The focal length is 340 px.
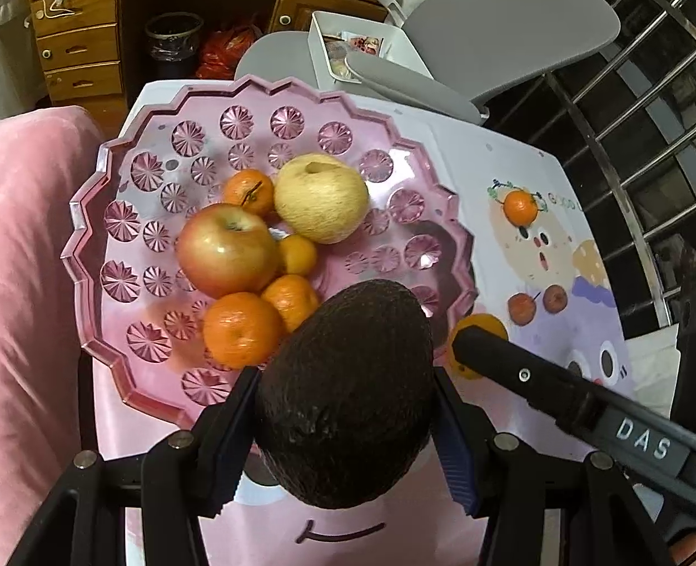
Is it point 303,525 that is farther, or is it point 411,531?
point 411,531

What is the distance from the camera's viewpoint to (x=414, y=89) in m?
0.408

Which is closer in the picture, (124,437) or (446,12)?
(124,437)

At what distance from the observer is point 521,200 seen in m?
0.368

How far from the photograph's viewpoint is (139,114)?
0.628 feet

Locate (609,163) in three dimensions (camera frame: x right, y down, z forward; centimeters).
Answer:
(54.1, -24.8, 52.3)

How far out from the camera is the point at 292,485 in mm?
88

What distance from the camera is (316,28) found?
0.609 meters

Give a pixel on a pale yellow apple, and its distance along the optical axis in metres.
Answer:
(321, 197), 0.221 metres

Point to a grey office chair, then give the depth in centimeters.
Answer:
(497,33), 49.3 centimeters

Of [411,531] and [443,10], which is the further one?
[443,10]

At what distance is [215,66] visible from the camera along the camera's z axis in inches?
42.83

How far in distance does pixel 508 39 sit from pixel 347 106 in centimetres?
48.1

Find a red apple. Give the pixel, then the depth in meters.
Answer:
[226, 250], 0.191 meters

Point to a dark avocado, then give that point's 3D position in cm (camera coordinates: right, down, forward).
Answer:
(347, 395), at (0.0, 2.8, 8.4)

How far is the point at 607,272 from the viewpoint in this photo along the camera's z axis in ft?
1.817

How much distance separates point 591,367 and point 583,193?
429 millimetres

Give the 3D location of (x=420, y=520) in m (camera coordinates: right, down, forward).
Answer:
(0.061, 0.193, 0.228)

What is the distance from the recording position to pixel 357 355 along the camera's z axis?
0.297 feet

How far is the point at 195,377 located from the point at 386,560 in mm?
206

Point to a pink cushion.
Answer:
(6, 272)

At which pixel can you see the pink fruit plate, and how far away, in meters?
(118,256), 0.181 meters

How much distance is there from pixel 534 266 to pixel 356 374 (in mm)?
377
